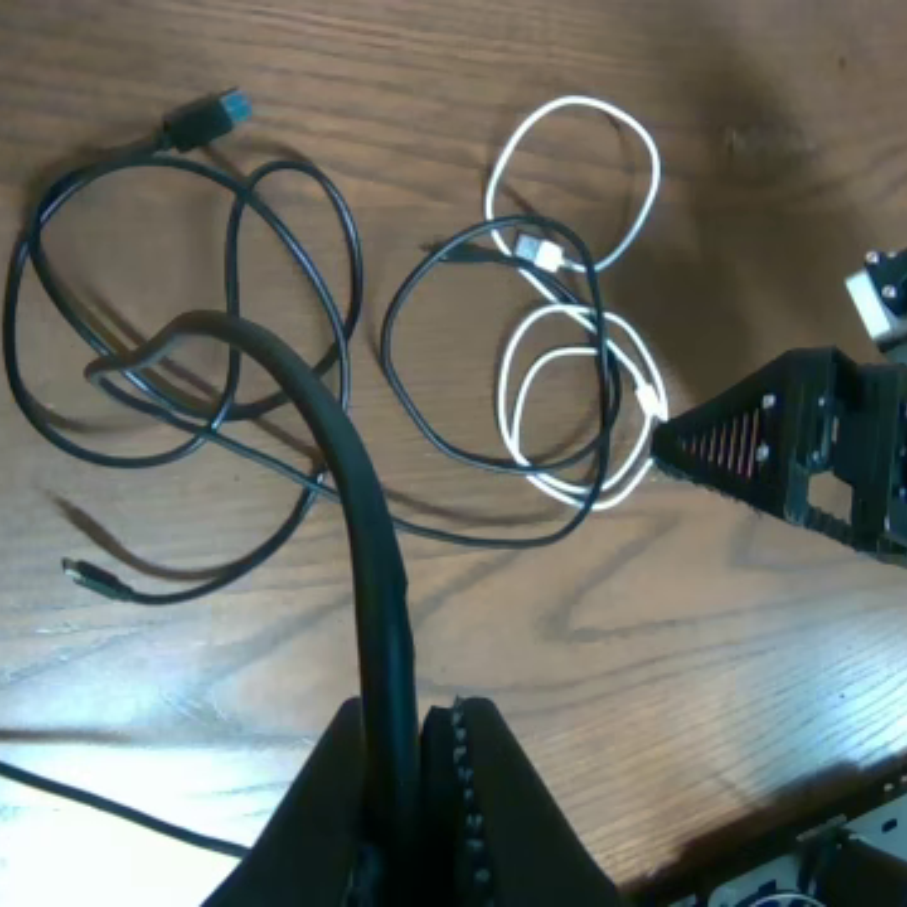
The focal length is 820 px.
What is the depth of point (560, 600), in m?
0.442
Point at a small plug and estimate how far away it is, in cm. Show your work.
Pixel: (202, 122)
Opposite edges: (167, 139), (248, 99)
Size in pixels = √((248 − 167)² + (139 − 99)²) = 90 px
Physical size ≈ 4.2 cm
Depth = focal length × physical size ÷ size in pixels = 820 × 4.2 ÷ 90 = 38.3 cm
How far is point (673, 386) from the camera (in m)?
0.482
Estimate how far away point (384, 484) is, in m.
0.398
